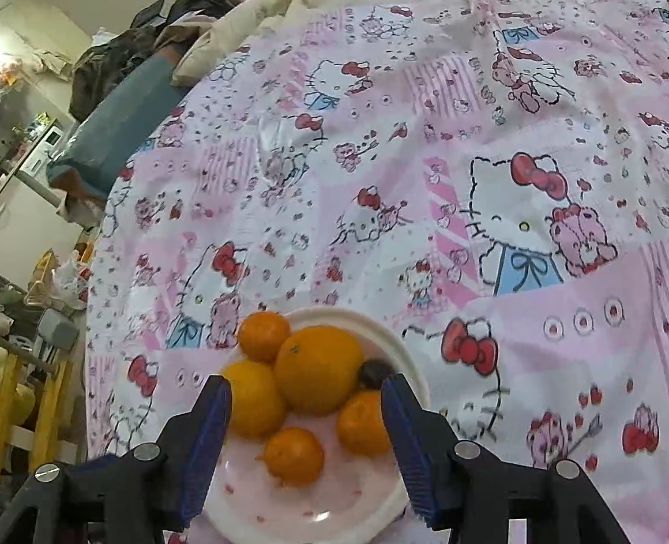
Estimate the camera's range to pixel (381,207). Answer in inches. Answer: That's 12.8 inches.
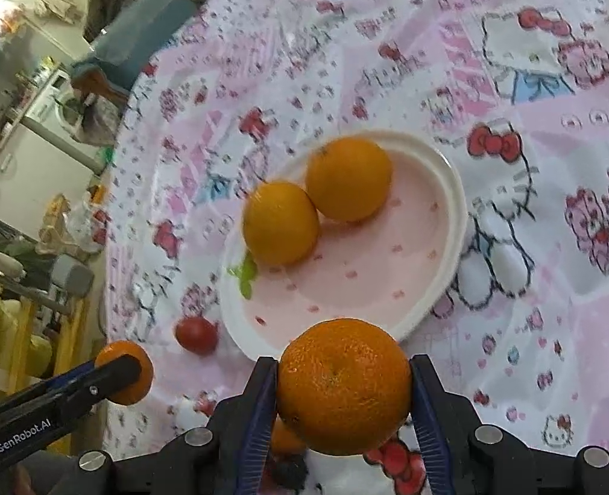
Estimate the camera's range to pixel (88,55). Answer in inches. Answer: That's 18.4 inches.
